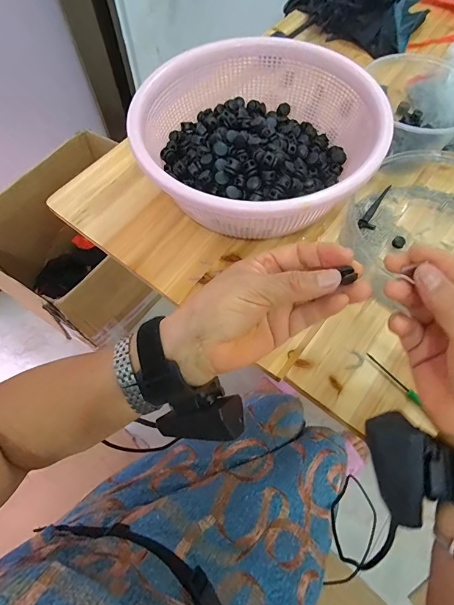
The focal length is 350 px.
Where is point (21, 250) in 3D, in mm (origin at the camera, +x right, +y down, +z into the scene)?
(-686, -172, 1169)

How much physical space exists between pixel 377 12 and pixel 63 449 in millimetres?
768

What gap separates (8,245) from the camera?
1119mm

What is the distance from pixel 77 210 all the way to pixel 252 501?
458mm

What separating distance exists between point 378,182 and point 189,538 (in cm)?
49.9

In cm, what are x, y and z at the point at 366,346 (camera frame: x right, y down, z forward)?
(14.5, 4.6, 36.6)

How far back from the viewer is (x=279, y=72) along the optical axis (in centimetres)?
54.6

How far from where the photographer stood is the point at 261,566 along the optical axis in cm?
43.2

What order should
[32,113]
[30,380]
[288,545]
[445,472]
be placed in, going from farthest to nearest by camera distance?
1. [32,113]
2. [288,545]
3. [30,380]
4. [445,472]

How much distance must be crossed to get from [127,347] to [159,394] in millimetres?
43

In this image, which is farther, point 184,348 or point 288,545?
point 288,545

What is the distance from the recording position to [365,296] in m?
0.24

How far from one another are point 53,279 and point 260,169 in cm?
113.1

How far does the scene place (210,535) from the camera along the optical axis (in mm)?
418

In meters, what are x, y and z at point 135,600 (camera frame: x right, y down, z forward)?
(-0.077, 0.252, 0.297)

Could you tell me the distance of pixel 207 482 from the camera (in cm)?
48.4

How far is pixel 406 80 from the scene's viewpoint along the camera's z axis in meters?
0.56

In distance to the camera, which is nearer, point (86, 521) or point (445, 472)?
point (445, 472)

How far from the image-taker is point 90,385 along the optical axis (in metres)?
0.28

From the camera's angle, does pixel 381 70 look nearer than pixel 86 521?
No

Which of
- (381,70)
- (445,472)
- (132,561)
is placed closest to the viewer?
(445,472)

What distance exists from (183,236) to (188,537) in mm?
355

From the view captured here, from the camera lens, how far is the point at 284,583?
17.16 inches
